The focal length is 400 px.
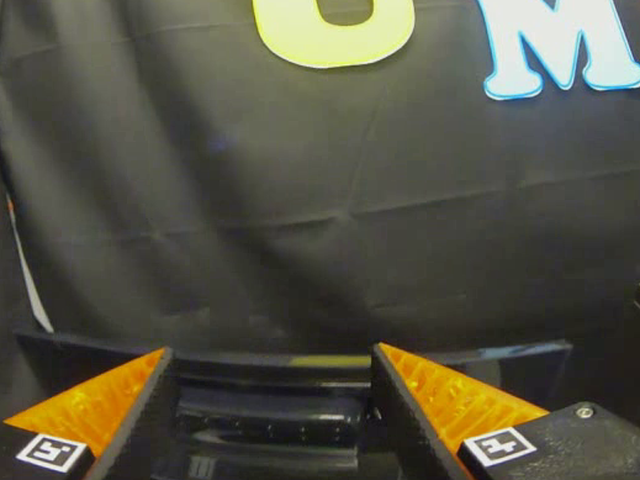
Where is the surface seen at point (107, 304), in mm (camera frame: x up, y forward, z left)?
(-143, 642, 370)

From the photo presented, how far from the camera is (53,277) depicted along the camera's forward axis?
605 mm

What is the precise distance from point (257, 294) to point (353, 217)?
0.748 feet

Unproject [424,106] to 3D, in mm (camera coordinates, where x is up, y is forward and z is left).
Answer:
(259, 653, -188)

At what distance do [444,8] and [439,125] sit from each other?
10.18 inches

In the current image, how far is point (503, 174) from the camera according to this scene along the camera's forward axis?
676mm

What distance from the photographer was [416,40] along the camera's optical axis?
0.62 m

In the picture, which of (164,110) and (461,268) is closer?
(164,110)

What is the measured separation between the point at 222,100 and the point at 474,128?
44.4 centimetres

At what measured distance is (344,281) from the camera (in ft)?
2.33

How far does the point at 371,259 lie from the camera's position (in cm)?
70.6

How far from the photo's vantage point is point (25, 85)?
1.660 ft

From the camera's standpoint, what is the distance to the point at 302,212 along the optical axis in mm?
677

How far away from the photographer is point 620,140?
0.62 metres

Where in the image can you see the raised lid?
(269, 365)

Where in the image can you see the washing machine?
(281, 430)

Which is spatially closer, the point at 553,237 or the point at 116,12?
the point at 116,12

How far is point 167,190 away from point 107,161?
0.387 feet
